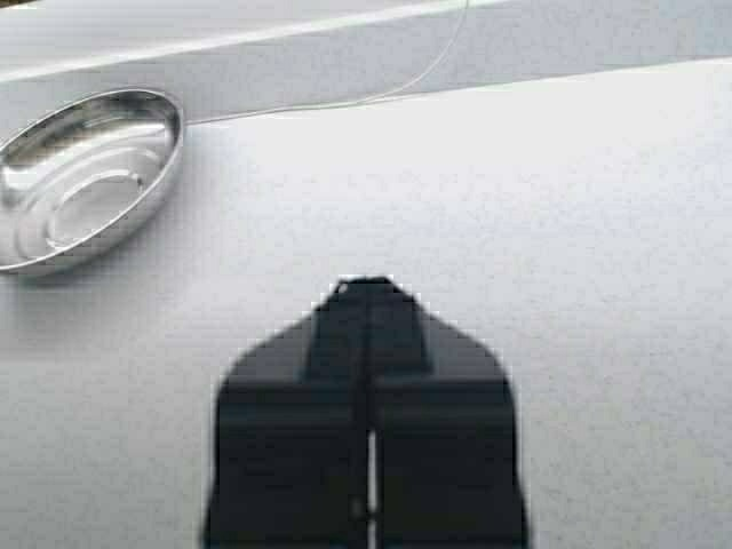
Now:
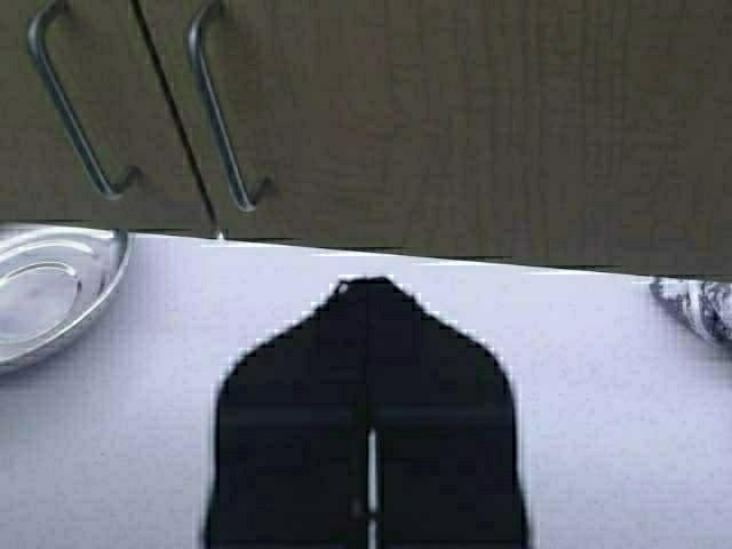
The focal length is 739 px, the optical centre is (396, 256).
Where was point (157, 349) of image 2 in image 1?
[222, 228]
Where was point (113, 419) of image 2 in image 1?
[183, 295]
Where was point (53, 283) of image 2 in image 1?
[117, 191]
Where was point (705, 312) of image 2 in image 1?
out of view
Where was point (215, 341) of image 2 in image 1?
[280, 212]
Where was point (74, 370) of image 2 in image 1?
[142, 259]
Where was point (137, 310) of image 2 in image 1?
[200, 198]
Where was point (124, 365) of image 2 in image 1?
[190, 247]
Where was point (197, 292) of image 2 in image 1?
[258, 173]
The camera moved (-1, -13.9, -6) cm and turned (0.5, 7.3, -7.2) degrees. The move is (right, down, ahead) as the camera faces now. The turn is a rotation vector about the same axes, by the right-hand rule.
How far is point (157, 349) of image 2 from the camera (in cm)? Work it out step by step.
In image 1: (222, 228)
Lens distortion: small
Without the rotation = (222, 228) rotated by (-0.5, -7.3, 7.2) degrees = (124, 205)
Shift in y = 205 - 349 = -144 px
Pixels from centre = 205 - 256 = -51 px
Depth = (focal length * move down - pixels from centre * move ahead) / shift = (739 * (-13.9) - (-51) * (-6)) / (-144) = (-10272.1 - 306) / (-144) = -10578.1 / (-144) = 73.5 cm
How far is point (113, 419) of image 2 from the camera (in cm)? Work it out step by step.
In image 1: (183, 295)
Lens distortion: small
Without the rotation = (183, 295) rotated by (-0.5, -7.3, 7.2) degrees = (73, 269)
Shift in y = 269 - 419 = -150 px
Pixels from centre = 269 - 256 = 13 px
Depth = (focal length * move down - pixels from centre * move ahead) / shift = (739 * (-13.9) - 13 * (-6)) / (-150) = (-10272.1 - (-78)) / (-150) = -10194.1 / (-150) = 68.0 cm
